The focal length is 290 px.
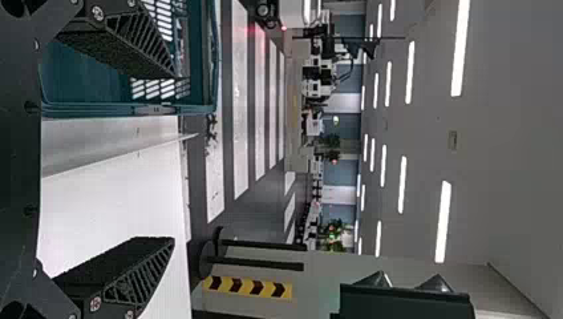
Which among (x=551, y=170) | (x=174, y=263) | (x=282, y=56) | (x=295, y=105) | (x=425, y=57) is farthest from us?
(x=295, y=105)

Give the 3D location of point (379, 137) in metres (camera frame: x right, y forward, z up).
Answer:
(3.109, 9.190, 0.659)

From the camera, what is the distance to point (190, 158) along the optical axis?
2.255 metres

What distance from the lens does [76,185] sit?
38.9 cm

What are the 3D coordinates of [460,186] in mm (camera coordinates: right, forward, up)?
(2218, 3557, -356)

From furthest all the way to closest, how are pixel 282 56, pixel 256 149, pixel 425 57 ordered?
pixel 282 56
pixel 425 57
pixel 256 149

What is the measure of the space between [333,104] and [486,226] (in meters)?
10.552

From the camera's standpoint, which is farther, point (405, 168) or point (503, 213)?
point (405, 168)

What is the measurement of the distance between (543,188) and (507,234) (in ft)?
2.028

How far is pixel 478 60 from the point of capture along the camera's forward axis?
10.570 ft

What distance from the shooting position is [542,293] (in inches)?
85.26

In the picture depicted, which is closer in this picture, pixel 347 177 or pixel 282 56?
pixel 282 56

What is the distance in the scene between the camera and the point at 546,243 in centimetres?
214.7

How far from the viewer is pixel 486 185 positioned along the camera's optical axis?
2962mm

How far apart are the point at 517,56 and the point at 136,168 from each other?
3.261m

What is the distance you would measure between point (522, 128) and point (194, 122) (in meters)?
2.767

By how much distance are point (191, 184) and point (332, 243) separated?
8959mm

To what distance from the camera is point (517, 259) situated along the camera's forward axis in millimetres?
2445

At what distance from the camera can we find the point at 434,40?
15.186ft

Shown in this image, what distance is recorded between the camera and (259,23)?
4.138 metres

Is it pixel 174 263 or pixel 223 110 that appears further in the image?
pixel 223 110

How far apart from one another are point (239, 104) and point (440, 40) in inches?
129.93

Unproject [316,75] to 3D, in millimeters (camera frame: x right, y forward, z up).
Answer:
(1076, 8857, 2557)
